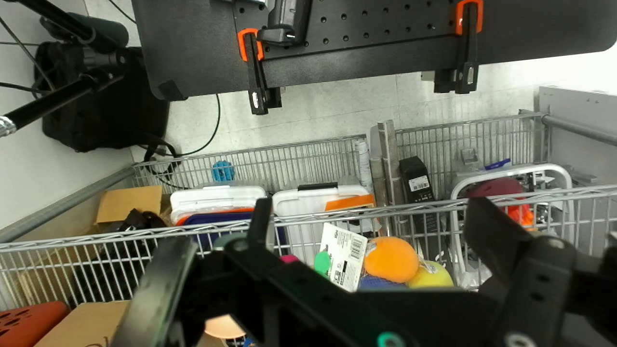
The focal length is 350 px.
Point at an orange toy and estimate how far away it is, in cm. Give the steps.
Location: (391, 259)
Edges: (367, 253), (418, 264)
Size in pixels = √((418 − 367)² + (264 − 253)²) = 52 px
Actual size ≈ 7.7 cm
Depth = focal length × actual size / size in pixels = 350 × 7.7 / 52 = 51.8 cm
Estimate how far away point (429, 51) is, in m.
0.440
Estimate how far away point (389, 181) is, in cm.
113.0
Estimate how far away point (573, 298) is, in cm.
11.4
